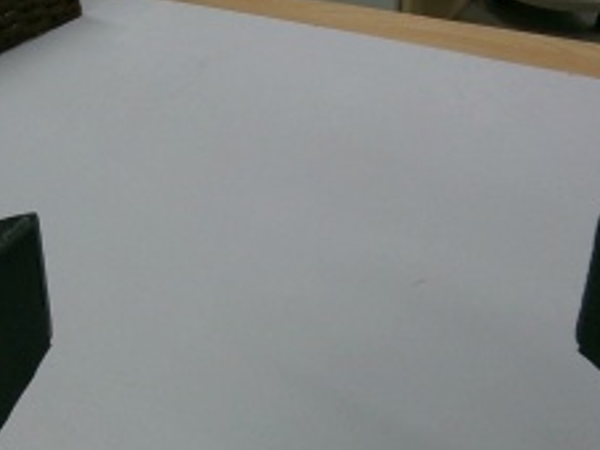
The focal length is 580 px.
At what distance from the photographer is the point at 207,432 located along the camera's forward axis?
21.7 cm

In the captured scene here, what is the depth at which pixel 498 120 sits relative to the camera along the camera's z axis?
356 millimetres

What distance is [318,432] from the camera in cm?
21.5

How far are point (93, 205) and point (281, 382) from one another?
160 mm

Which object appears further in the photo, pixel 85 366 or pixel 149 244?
pixel 149 244

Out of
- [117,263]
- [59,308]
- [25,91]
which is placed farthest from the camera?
[25,91]

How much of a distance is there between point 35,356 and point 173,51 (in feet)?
1.360

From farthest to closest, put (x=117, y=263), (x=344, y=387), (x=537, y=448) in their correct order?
(x=117, y=263) → (x=344, y=387) → (x=537, y=448)

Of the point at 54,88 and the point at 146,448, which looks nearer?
the point at 146,448

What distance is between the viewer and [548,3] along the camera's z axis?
1.690 metres

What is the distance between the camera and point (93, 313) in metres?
0.263

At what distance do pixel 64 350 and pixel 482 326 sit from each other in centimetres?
17.9

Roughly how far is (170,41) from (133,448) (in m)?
0.362

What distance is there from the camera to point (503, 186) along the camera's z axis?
31.1 centimetres

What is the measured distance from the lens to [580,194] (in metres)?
0.302

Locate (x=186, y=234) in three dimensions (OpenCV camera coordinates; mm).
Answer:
(-60, 5, 298)

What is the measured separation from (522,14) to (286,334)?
184.4 cm

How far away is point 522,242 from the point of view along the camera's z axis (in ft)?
0.917

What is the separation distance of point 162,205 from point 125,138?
0.263ft

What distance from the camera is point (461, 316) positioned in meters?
0.250

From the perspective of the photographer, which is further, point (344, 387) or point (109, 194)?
point (109, 194)

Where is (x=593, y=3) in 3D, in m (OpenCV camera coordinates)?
(0.829, -0.627, 1.651)

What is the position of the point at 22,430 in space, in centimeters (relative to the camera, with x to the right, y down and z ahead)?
(-10.8, 8.0, 21.9)
